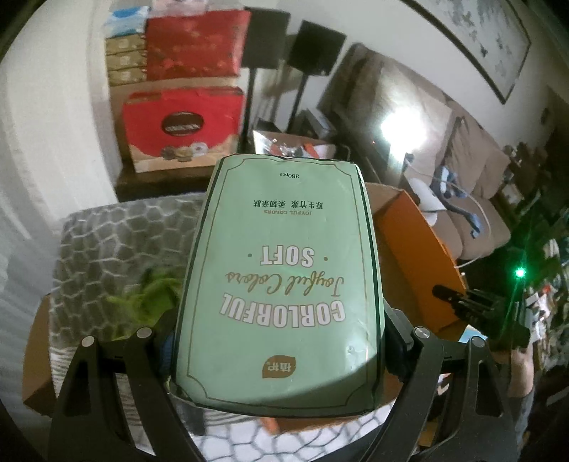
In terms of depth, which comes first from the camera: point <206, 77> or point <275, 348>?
point <275, 348>
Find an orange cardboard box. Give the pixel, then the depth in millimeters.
<413, 249>, 316 mm
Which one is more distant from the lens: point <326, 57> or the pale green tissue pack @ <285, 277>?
point <326, 57>
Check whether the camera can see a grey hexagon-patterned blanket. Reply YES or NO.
YES
